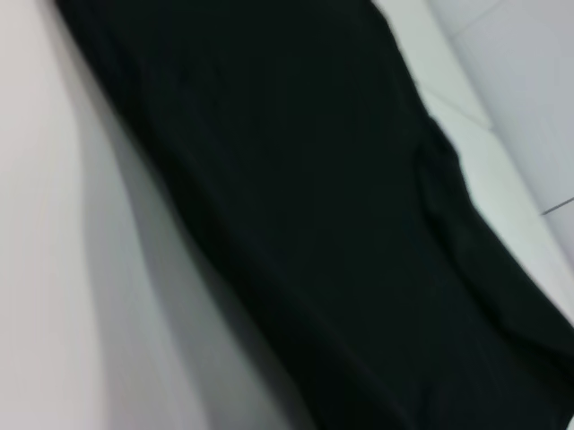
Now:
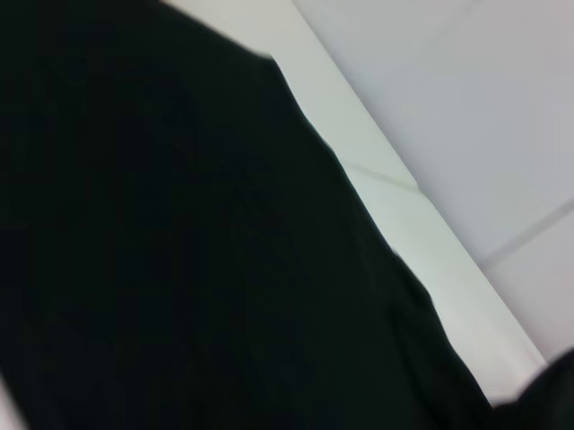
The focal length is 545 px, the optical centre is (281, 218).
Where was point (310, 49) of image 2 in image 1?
out of view
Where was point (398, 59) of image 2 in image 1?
out of view
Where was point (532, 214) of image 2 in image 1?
out of view
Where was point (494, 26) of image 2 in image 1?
out of view
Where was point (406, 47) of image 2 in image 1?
out of view
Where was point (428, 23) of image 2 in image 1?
out of view
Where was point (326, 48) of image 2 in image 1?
out of view
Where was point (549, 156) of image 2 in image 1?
out of view
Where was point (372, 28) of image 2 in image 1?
out of view
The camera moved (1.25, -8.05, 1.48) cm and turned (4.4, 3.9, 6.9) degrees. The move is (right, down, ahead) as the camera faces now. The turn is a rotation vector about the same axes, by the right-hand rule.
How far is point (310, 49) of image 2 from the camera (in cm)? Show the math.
Match in image 1: out of view, so can't triangulate
Depth ≈ 102.4 cm
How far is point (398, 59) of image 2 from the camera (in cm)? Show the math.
Match in image 1: out of view, so can't triangulate
Depth ≈ 105.3 cm
